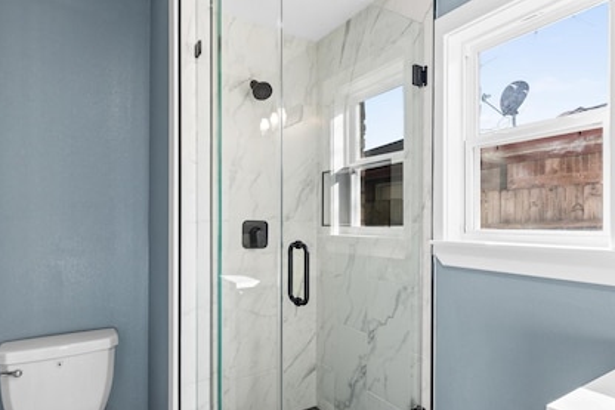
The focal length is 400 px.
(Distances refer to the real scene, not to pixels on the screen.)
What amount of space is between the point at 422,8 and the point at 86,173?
72.3 inches

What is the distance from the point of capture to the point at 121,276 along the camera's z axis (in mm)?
2051

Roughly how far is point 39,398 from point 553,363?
2022 millimetres

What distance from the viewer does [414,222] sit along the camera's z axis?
6.26 ft

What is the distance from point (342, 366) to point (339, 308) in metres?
0.30

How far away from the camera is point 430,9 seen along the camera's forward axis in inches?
74.8

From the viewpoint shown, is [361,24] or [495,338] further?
[361,24]

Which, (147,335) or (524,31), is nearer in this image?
(524,31)

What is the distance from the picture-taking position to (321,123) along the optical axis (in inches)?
71.4

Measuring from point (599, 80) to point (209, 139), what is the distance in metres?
1.41

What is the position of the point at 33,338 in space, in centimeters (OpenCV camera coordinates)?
(-126, 62, 181)

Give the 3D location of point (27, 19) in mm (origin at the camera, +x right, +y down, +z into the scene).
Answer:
(-1306, -858, 1885)

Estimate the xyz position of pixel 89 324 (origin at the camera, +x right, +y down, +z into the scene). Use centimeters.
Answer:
(-108, 60, 195)

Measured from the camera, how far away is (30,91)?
1.88 metres

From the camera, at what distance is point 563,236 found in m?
1.43

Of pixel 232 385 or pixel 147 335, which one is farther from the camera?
pixel 147 335

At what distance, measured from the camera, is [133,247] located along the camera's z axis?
2.09m

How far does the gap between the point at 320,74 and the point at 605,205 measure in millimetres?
1218

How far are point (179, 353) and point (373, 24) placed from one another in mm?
1710

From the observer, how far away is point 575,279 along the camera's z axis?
1293 mm

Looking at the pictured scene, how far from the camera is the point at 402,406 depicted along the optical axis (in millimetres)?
1884
